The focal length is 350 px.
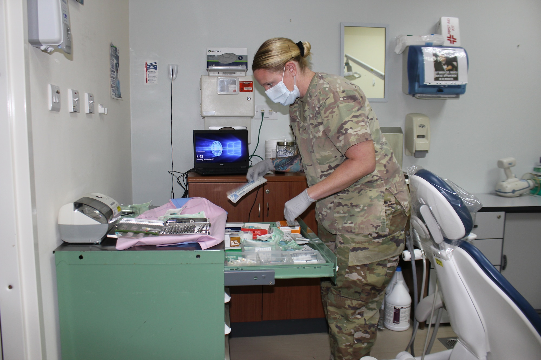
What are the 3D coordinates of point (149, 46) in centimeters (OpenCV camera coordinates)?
(-83, -92, 241)

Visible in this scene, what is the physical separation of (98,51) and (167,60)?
762 millimetres

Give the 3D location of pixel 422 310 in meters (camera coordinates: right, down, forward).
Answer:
(0.61, 0.52, 1.40)

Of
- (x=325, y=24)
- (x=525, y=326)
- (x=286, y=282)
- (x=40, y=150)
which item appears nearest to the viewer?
(x=525, y=326)

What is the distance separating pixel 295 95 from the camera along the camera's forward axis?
1.49 metres

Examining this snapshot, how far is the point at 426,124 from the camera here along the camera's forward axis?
257cm

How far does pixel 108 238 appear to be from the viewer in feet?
4.25

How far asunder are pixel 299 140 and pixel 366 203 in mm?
406

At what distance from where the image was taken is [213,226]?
1390 millimetres

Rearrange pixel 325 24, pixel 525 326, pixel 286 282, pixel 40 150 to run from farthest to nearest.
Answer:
pixel 325 24
pixel 286 282
pixel 40 150
pixel 525 326

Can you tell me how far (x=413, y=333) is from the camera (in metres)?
1.54

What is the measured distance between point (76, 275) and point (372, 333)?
1.15 meters

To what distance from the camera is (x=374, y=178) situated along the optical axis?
1.38 m

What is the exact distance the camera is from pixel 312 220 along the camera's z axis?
7.20 feet

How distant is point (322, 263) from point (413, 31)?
2195 millimetres

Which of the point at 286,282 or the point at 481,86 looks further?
the point at 481,86

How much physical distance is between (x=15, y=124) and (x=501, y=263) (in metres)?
2.75

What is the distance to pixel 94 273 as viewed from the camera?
1155mm

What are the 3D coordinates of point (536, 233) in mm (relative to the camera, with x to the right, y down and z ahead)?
(1828, 368, 2406)

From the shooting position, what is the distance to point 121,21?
7.10 feet

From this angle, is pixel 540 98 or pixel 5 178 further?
pixel 540 98

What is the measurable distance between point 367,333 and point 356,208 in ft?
1.70
